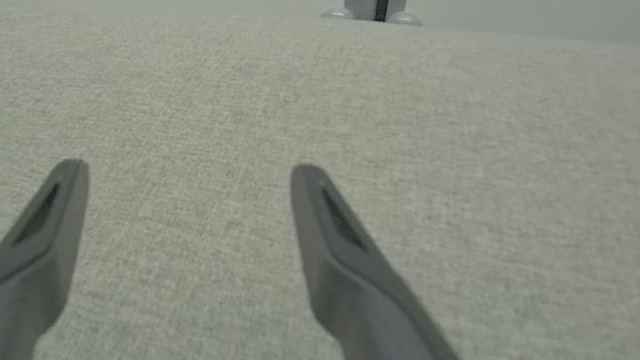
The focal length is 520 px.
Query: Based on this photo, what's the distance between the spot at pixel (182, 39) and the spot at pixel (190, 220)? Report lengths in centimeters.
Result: Measured point to point, the spot at pixel (182, 39) and the spot at pixel (190, 220) are 14.7 centimeters apart.
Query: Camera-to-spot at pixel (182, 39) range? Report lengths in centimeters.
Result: Relative to the camera, the spot at pixel (182, 39) sits at a depth of 27.1 centimeters.
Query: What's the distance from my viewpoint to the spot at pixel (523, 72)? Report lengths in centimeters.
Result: Seen from the camera, the spot at pixel (523, 72) lies at a depth of 26.1 centimeters.
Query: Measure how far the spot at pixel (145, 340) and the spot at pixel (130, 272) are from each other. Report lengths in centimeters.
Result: Measured point to point, the spot at pixel (145, 340) and the spot at pixel (130, 272) are 2.3 centimeters apart.
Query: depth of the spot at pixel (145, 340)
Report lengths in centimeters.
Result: Along the camera's viewing axis, the spot at pixel (145, 340) is 12.8 centimeters out.
